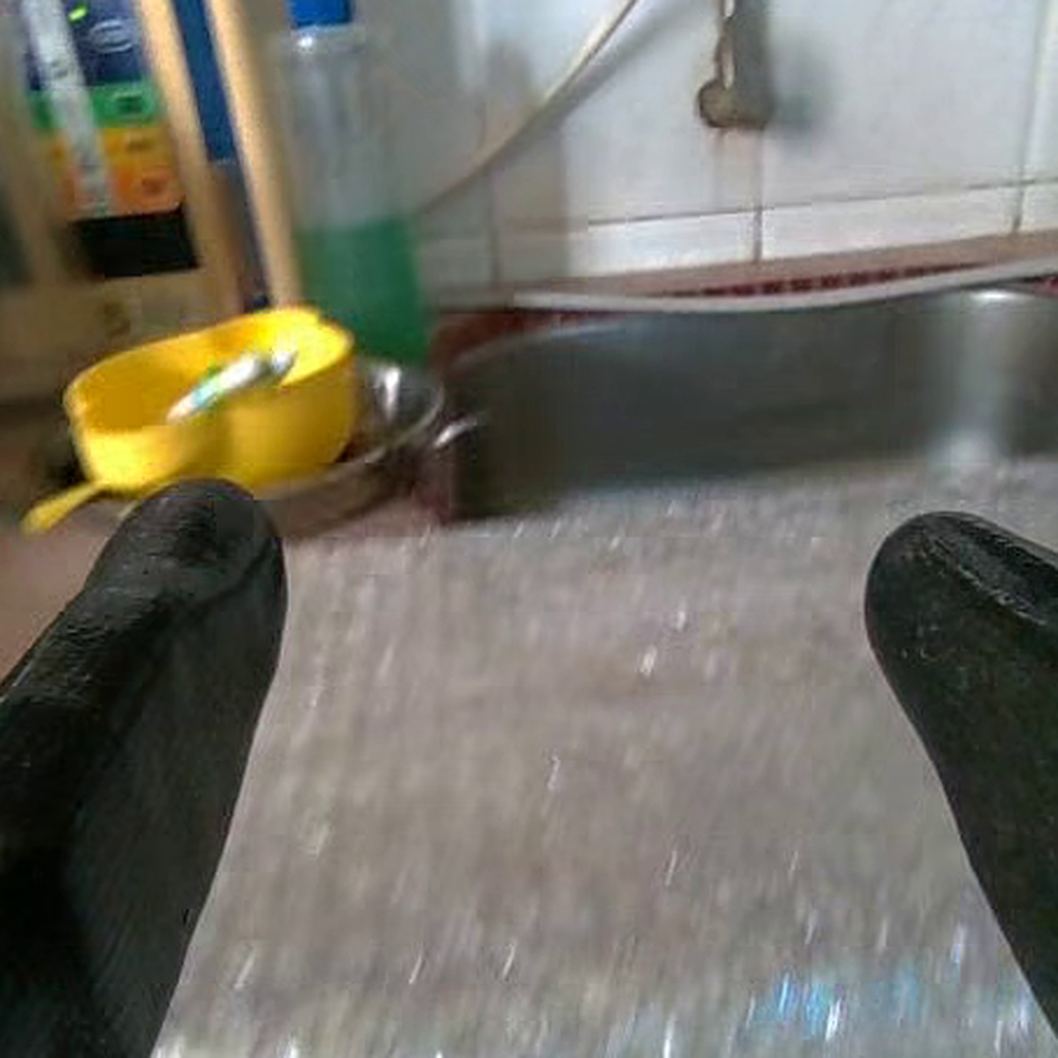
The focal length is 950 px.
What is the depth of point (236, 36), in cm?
44.7
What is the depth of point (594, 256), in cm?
68.8
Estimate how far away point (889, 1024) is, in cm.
16.0
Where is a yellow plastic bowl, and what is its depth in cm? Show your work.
Location: (268, 435)
Edge pixels: (80, 451), (353, 373)
Apparent size = √((353 - 80)² + (451 - 373)²) = 284 px
Actual size ≈ 10.0 cm
Distance = focal length · actual size / apparent size = 950 · 10.0 / 284 = 33.5 cm
